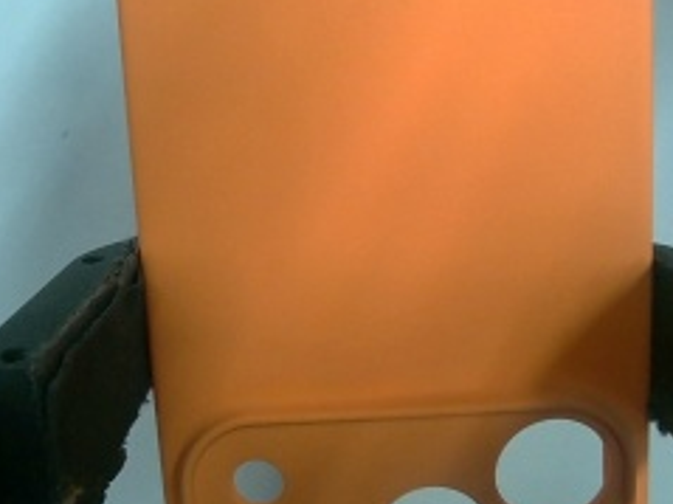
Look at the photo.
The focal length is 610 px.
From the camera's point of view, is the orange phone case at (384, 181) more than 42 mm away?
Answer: yes
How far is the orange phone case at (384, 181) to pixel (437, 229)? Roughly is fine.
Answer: 9 mm
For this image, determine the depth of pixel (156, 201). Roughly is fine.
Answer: 79 mm
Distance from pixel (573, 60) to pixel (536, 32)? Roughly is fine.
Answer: 6 mm
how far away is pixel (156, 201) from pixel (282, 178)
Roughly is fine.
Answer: 17 mm
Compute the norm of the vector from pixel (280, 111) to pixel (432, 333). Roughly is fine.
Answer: 35 mm
